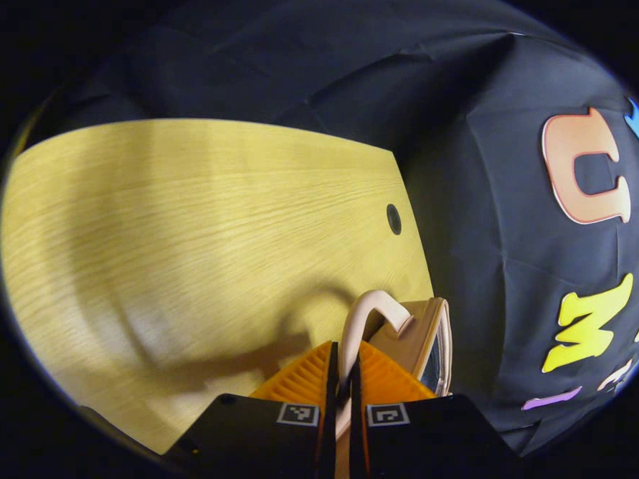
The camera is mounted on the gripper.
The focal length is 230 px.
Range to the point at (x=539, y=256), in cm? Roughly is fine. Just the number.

26

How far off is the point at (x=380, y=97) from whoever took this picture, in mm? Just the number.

304

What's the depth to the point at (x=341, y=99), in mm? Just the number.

324

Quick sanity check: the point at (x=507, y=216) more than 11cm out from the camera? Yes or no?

Yes

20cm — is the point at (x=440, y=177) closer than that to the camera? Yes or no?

No

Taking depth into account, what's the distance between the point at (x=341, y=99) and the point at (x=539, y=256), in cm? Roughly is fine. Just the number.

48

